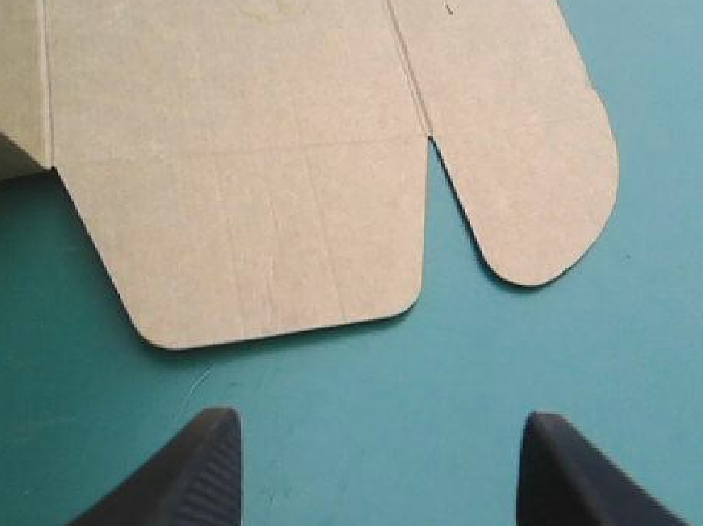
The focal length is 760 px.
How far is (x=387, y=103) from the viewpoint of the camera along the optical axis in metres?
0.405

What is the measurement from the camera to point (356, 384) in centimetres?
32.7

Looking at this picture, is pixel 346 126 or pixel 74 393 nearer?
pixel 74 393

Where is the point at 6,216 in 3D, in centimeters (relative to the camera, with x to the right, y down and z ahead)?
(-15.7, -2.1, 35.4)

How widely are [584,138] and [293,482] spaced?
0.773ft

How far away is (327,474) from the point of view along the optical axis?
30.7 centimetres

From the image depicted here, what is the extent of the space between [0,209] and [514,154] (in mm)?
252

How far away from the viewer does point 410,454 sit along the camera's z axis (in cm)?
31.4

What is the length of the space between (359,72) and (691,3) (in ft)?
0.718

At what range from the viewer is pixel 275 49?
41.7 centimetres

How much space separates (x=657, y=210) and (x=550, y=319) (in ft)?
0.298

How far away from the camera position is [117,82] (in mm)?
393

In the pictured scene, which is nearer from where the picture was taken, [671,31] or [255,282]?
[255,282]

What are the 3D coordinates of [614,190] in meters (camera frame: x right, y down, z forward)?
(0.135, -0.037, 0.388)

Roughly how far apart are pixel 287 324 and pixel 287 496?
0.072m

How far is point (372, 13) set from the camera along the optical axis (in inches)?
17.26

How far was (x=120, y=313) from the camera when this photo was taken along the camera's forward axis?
13.20 inches

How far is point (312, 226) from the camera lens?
359 mm

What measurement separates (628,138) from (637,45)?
2.87 inches

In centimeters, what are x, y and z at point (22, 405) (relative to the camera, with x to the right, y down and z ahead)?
(-13.3, 5.8, 31.3)

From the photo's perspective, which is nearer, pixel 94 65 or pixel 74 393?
pixel 74 393
